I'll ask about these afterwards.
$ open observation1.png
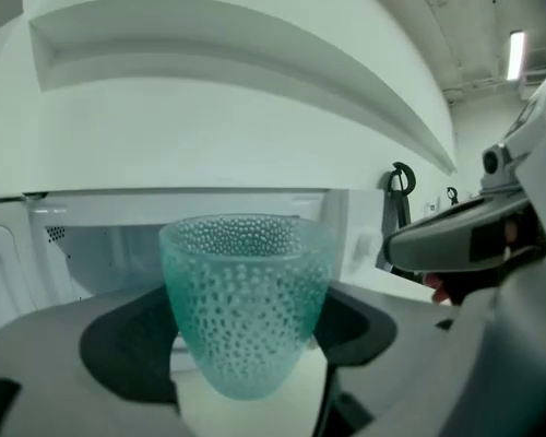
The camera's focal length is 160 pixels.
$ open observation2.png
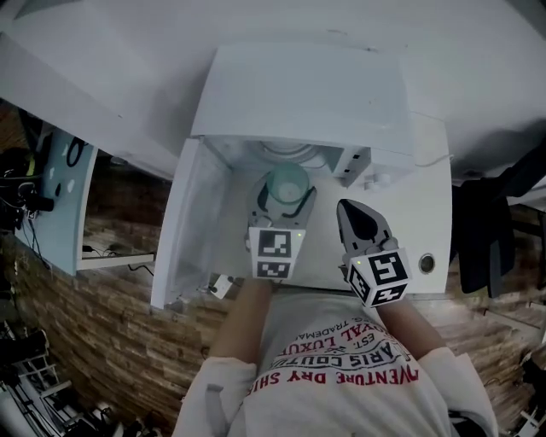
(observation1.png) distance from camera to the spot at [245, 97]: 41 cm
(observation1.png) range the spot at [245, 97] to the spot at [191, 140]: 21 cm
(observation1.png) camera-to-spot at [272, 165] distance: 49 cm
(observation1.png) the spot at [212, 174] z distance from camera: 40 cm
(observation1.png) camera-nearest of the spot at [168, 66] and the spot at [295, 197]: the spot at [295, 197]
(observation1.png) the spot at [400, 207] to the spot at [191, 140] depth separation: 28 cm
